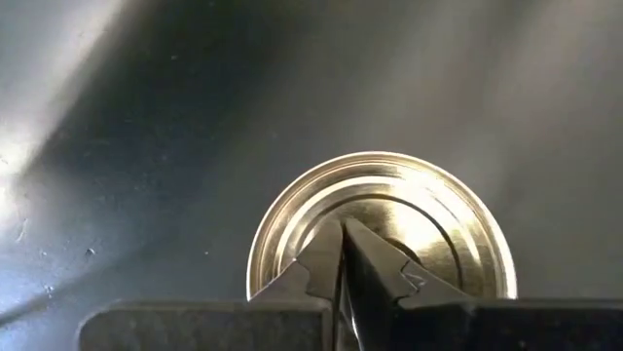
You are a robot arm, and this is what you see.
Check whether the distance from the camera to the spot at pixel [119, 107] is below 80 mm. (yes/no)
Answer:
no
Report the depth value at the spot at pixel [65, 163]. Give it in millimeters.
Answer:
176 mm
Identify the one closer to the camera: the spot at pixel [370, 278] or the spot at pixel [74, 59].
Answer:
the spot at pixel [370, 278]
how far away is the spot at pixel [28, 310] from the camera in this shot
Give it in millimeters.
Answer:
165 mm
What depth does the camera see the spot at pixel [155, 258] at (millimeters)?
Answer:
161 mm
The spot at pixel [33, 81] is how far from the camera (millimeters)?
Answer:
187 mm
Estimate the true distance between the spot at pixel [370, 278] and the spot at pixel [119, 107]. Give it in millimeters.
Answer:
174 mm
